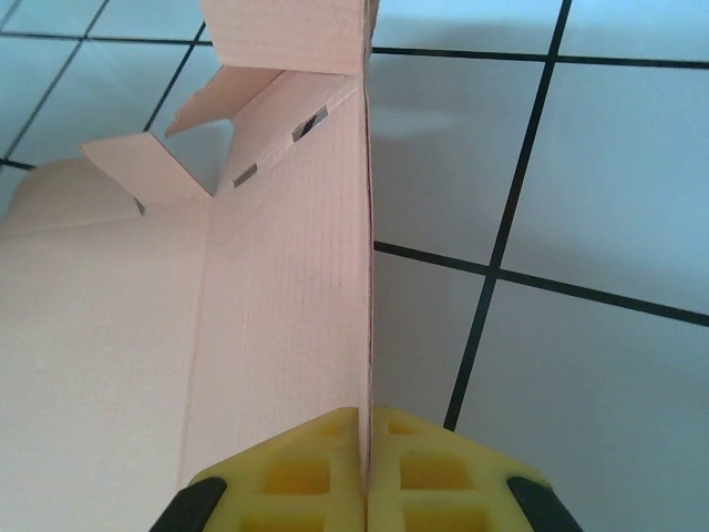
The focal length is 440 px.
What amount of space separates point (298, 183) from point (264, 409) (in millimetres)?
75

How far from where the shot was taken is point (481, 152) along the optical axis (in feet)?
0.585

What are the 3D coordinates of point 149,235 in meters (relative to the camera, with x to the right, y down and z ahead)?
(-0.097, -0.017, 0.205)

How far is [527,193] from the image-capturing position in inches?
6.55

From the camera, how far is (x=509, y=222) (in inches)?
6.47

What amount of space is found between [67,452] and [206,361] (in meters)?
0.073

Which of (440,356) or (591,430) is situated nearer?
(591,430)

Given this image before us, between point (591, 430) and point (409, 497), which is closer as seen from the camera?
point (409, 497)

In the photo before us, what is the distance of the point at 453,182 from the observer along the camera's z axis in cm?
17.7

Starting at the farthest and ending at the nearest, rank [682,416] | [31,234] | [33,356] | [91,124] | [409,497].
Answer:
1. [91,124]
2. [31,234]
3. [33,356]
4. [682,416]
5. [409,497]

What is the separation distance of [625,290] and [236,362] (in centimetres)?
13.5

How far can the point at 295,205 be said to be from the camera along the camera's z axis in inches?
5.78

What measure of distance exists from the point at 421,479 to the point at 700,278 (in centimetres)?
12.5

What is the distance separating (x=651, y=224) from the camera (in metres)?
0.150

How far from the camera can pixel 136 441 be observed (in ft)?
0.553

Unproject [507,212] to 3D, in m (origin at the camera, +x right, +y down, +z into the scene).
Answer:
(0.058, -0.022, 0.166)

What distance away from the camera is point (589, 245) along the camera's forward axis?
0.502ft

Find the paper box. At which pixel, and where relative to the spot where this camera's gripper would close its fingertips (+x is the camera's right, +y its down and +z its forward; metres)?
[278, 278], offset (-0.027, -0.032, 0.053)
